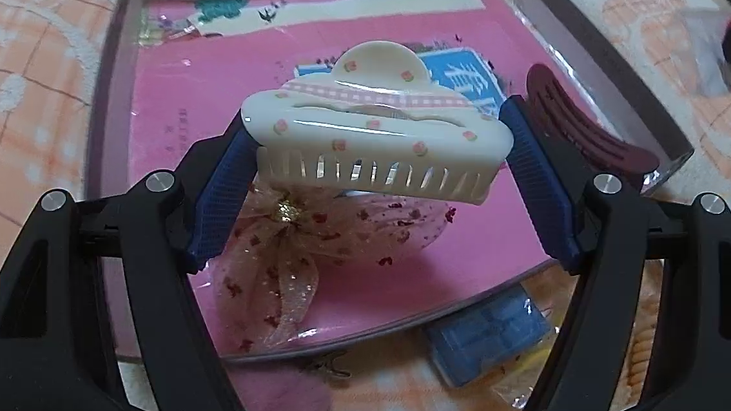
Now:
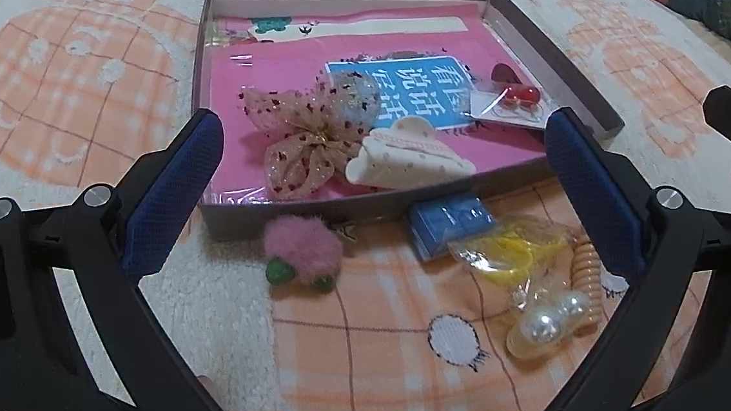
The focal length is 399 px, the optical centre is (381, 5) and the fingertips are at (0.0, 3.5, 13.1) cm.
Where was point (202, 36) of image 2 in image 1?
[117, 31]
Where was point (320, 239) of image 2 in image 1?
[296, 402]
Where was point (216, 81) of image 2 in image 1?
[140, 103]
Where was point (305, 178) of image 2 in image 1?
[274, 307]
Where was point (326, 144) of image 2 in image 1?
[301, 226]
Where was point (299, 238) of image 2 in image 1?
[268, 403]
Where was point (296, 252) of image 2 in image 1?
out of view
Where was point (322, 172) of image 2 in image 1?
[299, 290]
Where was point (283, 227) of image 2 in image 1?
[246, 383]
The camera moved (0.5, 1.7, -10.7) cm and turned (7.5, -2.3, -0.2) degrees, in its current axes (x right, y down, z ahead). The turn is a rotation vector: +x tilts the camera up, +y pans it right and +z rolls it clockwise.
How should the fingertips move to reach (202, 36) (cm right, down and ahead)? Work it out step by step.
Match in image 1: (117, 31)
Lens distortion: too large to triangulate
Estimated depth ≈ 27.6 cm
Right of the camera ≈ -13.4 cm
Down from the camera ≈ 2.3 cm
From the fingertips = (right, down, depth) − fingertips = (-13.4, 2.3, 27.6) − (0.0, 3.5, 13.1) = (-13.4, -1.2, 14.5) cm
If I closed now, would that point be between the fingertips? no
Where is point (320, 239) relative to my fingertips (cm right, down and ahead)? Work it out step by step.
Match in image 1: (296, 402)
Lens distortion: too large to triangulate
Estimated depth ≈ 16.4 cm
Right of the camera ≈ -2.9 cm
Down from the camera ≈ 11.1 cm
From the fingertips = (right, down, depth) − fingertips = (-2.9, 11.1, 16.4) − (0.0, 3.5, 13.1) = (-2.9, 7.6, 3.3) cm
If I closed now, would that point be between the fingertips? no
